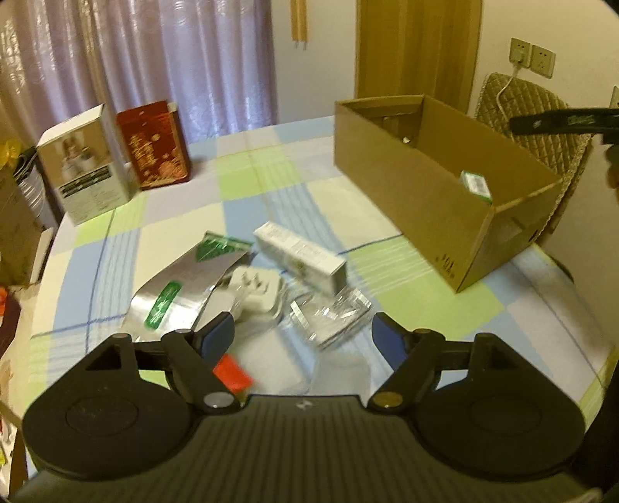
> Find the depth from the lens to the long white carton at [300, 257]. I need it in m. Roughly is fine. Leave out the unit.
0.31
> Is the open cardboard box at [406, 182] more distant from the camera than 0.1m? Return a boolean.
true
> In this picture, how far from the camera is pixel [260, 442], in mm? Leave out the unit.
47
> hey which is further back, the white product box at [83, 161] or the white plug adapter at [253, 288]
white product box
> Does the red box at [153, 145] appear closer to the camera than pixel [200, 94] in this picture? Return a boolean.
true
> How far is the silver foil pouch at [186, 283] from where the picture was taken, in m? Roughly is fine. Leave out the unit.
0.29
